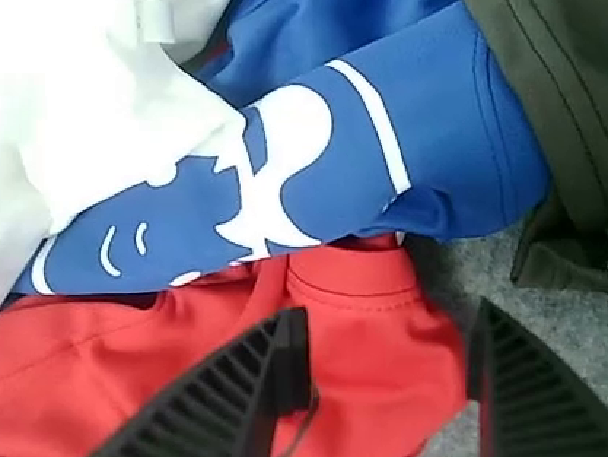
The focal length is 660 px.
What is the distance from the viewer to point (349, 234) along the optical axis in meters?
0.211

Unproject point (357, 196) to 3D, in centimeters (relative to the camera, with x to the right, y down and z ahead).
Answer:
(1.7, -1.0, 20.3)

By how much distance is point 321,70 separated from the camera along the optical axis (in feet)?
0.710

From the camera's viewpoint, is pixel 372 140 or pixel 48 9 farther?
pixel 48 9

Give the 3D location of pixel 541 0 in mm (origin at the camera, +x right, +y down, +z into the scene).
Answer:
(74, -71, 201)

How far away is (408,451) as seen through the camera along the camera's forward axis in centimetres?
22.5

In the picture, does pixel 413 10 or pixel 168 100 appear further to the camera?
pixel 413 10

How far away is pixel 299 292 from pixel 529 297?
0.086 m

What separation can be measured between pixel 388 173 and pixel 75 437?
12.7cm

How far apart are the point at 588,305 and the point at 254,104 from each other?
0.459ft

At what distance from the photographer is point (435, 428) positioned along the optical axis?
221 mm

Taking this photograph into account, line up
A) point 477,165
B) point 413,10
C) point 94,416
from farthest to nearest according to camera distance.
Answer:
point 413,10 → point 94,416 → point 477,165

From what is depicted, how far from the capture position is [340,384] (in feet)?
0.756

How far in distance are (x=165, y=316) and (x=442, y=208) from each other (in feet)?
0.326

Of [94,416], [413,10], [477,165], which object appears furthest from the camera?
[413,10]

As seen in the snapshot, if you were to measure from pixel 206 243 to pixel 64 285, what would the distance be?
0.174 feet

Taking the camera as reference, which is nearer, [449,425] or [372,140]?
[372,140]

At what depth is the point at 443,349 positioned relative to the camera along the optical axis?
0.213m

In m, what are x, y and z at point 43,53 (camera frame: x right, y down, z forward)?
(-0.084, -0.057, 0.219)

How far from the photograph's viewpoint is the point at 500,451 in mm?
88

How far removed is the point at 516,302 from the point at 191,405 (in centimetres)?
16.8

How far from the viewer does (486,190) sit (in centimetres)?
19.7

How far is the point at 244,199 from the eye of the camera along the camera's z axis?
21.2 cm
